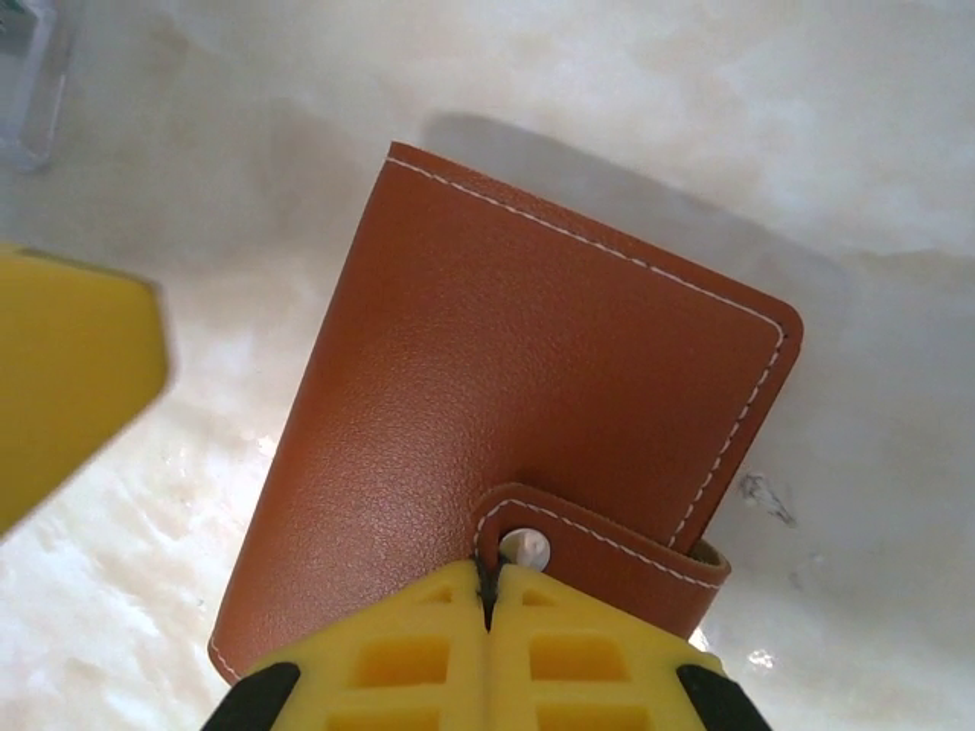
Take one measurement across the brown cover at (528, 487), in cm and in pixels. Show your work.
Physical span ≈ 7.8 cm
Opposite edges: (294, 403), (720, 556)
Span in the image = √((720 − 294)² + (556 − 403)²) = 453 px
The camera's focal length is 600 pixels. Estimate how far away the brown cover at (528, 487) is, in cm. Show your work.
Distance from the camera = focal length × physical span ÷ span in the image = 600 × 7.8 ÷ 453 = 10.3 cm
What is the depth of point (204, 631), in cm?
13.8
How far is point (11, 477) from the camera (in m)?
0.062
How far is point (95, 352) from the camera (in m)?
0.073
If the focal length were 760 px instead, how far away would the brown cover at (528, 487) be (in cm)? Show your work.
Distance from the camera = focal length × physical span ÷ span in the image = 760 × 7.8 ÷ 453 = 13.1 cm
